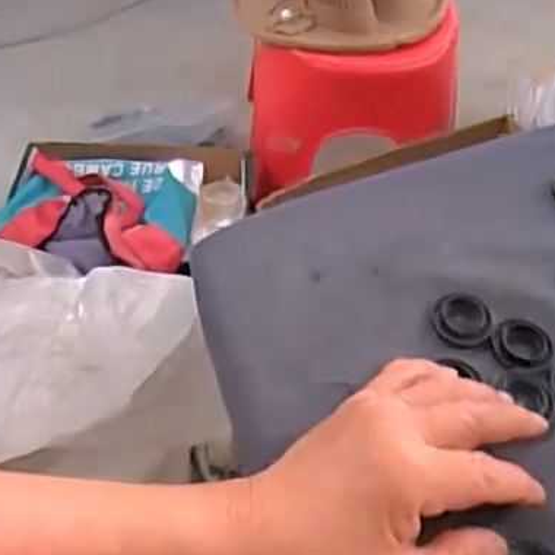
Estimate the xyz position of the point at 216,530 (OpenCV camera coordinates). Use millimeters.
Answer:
(-26, 105, 368)

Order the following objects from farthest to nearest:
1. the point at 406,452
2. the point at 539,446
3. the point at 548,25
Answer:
the point at 548,25 > the point at 539,446 > the point at 406,452

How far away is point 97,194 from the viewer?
3.295 ft

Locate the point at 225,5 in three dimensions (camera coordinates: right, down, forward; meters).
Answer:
(-0.097, -0.508, 1.464)

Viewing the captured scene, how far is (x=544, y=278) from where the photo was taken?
1.630 feet

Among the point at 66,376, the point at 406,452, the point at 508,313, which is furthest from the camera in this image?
the point at 66,376

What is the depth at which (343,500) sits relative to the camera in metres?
0.359

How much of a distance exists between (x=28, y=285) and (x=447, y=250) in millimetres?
321

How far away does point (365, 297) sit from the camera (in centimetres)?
47.7

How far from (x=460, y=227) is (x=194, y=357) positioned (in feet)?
0.879

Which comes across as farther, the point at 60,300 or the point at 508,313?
the point at 60,300

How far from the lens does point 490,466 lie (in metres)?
0.376

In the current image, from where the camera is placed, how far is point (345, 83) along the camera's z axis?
3.318 feet

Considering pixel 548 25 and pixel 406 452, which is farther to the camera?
pixel 548 25

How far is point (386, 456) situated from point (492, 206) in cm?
23.8

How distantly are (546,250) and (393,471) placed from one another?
0.725ft

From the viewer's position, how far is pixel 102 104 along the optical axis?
52.87 inches

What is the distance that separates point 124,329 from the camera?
0.629 metres

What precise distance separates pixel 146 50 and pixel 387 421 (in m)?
1.198

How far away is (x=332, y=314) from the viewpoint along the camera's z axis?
474 mm

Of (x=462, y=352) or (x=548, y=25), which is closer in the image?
(x=462, y=352)

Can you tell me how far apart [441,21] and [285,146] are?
26.7cm

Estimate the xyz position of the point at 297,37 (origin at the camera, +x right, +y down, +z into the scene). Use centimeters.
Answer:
(2.5, -30.3, 99.6)
